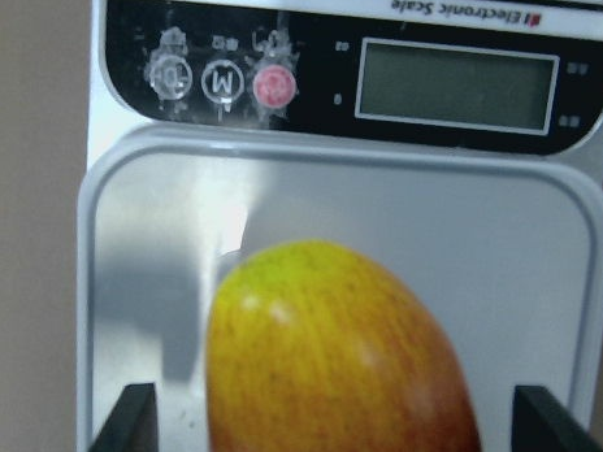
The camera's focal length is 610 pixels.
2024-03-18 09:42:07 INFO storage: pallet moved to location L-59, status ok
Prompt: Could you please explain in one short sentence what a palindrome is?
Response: A palindrome is a word or phrase that reads the same forwards and backwards.

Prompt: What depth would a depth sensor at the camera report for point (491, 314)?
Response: It's 17 centimeters away.

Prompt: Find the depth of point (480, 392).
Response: 18 centimeters from the camera.

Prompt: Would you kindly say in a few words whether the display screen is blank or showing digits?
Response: Blank, no digits showing

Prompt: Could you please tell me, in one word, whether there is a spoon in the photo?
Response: No

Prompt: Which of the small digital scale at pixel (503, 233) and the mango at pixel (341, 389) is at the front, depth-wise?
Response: It looks like the mango is nearer.

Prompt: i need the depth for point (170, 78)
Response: 17 centimeters, roughly.

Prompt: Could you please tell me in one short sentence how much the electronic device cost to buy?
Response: I'm afraid I can't tell its price from the photo.

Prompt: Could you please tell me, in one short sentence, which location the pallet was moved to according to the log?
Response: The pallet was moved to location L-59.

